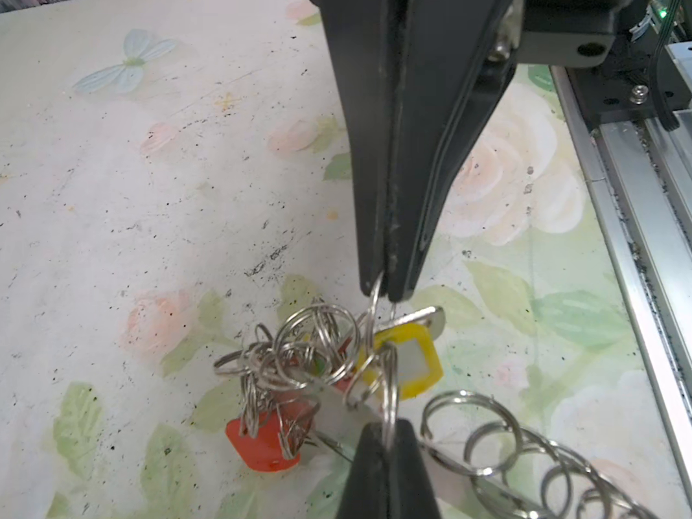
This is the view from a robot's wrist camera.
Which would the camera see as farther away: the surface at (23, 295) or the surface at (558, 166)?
The surface at (23, 295) lies farther out.
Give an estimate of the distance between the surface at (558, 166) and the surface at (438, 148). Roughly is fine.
23 cm
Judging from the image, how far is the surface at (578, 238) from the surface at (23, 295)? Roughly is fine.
Roughly 38 cm in a straight line.
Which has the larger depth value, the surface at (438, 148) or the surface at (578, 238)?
The surface at (578, 238), it's more distant.
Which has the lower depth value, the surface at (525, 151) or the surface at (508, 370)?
The closer one is the surface at (508, 370).
